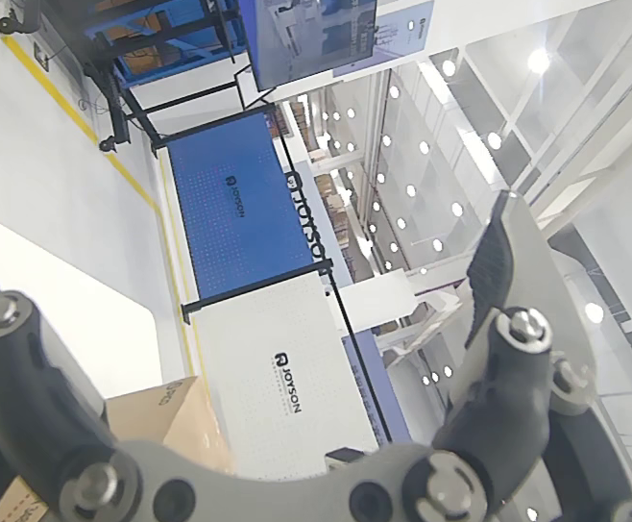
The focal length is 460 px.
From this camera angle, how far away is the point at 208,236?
3662mm

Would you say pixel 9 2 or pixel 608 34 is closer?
pixel 9 2

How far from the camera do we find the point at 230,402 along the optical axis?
3.252m

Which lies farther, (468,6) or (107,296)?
(468,6)

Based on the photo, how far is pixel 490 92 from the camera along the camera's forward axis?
5.674 meters

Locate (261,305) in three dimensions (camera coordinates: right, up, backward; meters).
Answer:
(-0.399, -0.319, -3.444)

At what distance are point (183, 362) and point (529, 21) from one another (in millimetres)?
3952

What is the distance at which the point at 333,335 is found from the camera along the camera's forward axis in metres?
3.326

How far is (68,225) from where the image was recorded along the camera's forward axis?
2.042 metres

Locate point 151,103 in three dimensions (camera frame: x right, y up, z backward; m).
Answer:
(-1.275, 1.204, -3.333)

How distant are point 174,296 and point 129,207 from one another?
0.808m

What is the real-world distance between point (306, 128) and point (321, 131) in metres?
0.202

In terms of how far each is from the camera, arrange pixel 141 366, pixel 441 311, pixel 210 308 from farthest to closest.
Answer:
1. pixel 441 311
2. pixel 210 308
3. pixel 141 366

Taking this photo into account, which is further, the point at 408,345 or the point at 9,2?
the point at 408,345

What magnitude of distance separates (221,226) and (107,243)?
4.318ft

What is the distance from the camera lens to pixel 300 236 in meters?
3.605

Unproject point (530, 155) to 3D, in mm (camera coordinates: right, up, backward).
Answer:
(2754, 1343, -5931)

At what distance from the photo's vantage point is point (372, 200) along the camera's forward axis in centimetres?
656.8

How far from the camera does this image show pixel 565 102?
5253 mm

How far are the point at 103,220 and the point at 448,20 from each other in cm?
302.9

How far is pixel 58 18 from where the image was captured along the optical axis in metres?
2.024

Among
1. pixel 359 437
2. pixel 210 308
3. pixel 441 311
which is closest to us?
pixel 359 437

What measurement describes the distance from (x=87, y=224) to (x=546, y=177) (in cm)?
549.5
